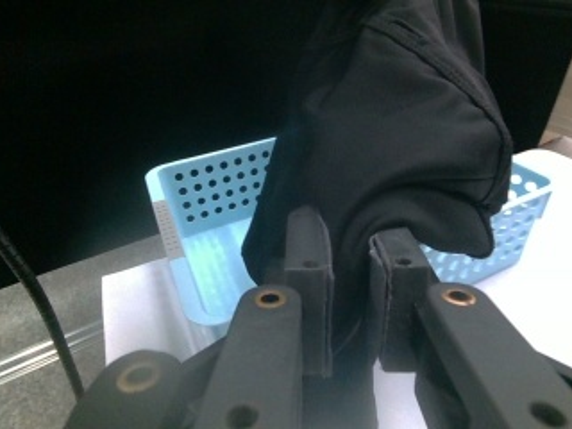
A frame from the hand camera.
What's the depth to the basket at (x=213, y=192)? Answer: Around 40.4 centimeters.
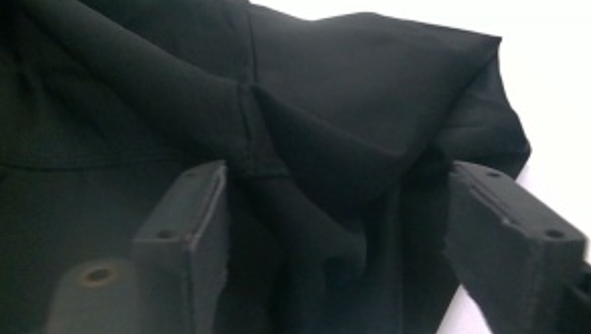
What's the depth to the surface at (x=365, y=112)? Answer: Around 19.0 centimeters.
